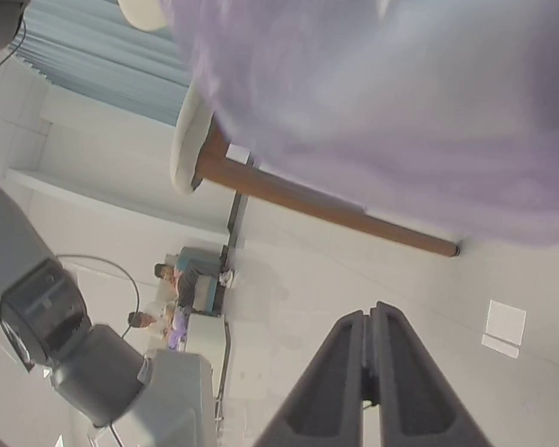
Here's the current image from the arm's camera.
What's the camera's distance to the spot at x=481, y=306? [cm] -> 38.2 cm
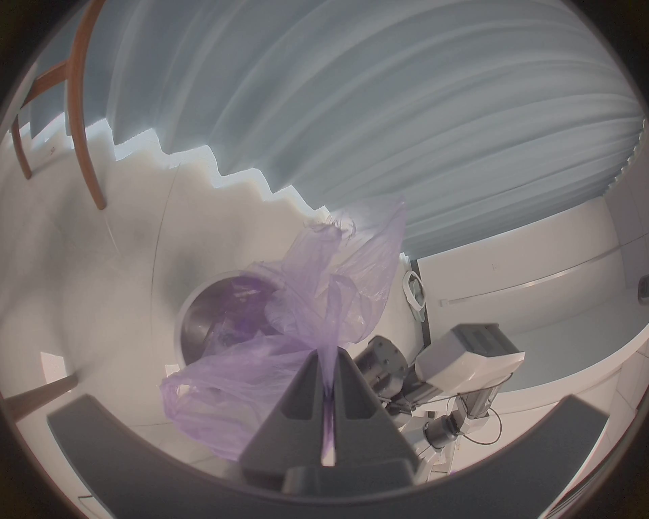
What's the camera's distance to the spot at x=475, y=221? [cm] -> 103.1 cm
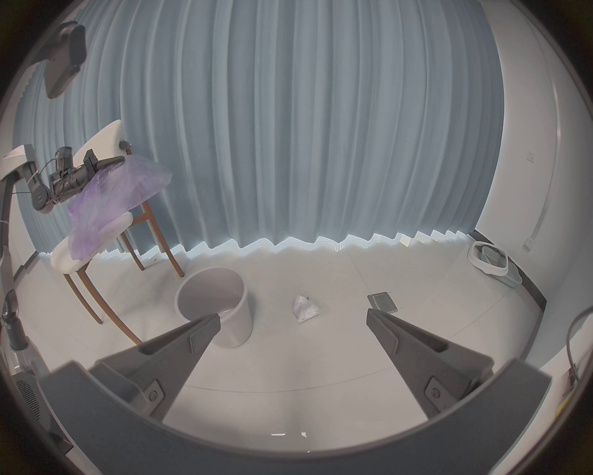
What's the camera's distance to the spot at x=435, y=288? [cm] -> 65.2 cm
